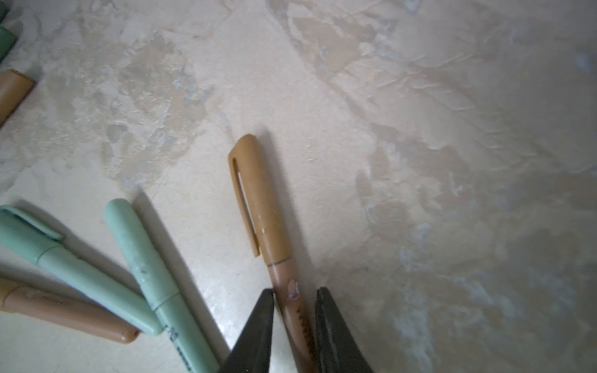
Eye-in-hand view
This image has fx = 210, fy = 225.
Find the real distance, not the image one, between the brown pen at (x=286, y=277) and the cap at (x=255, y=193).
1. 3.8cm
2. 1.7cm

1

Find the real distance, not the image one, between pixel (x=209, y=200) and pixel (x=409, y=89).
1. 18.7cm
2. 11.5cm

2

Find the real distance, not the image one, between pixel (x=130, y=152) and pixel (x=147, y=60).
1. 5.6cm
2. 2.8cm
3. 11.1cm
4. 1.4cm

1

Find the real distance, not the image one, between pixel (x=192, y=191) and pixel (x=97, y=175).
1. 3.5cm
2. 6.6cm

2

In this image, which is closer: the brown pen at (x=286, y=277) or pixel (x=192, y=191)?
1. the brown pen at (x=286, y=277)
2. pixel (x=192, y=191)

1

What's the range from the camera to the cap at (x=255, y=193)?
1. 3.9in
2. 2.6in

1

